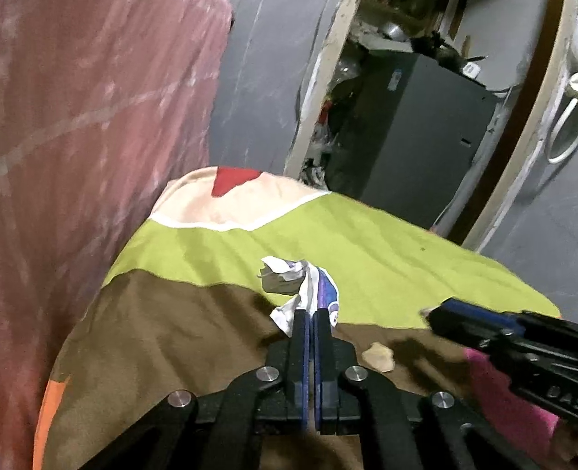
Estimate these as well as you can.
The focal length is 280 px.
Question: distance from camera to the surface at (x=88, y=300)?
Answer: roughly 19.6 cm

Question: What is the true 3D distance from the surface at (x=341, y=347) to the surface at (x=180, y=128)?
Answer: roughly 33.6 cm

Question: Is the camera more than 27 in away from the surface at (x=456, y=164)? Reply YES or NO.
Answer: YES

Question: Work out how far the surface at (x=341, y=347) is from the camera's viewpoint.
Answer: roughly 9.0 cm

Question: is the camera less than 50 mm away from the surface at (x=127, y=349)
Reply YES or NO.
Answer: NO

